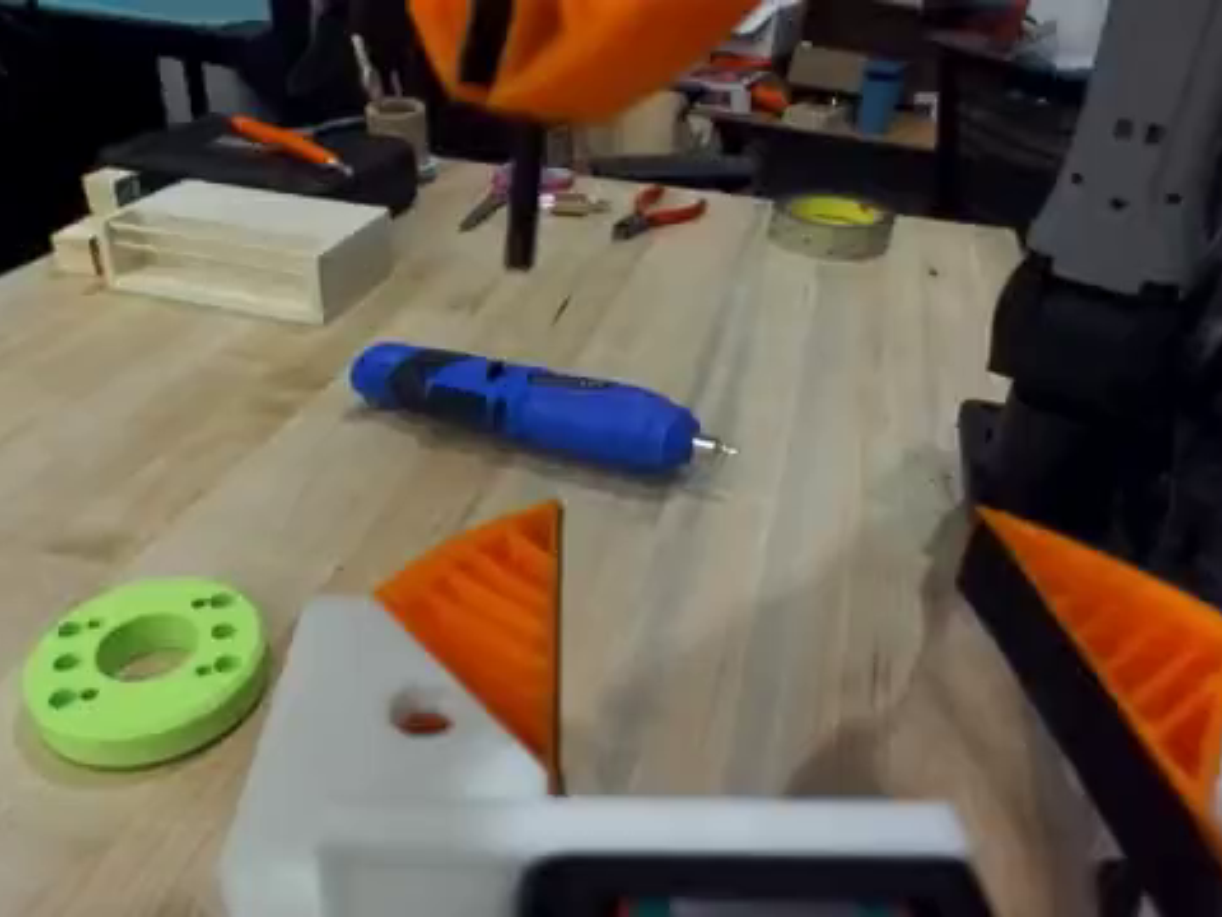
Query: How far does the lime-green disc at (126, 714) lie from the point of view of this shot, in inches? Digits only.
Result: 13.1
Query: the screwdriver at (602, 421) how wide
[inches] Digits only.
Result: 1.6
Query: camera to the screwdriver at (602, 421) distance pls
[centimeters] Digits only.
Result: 48.6
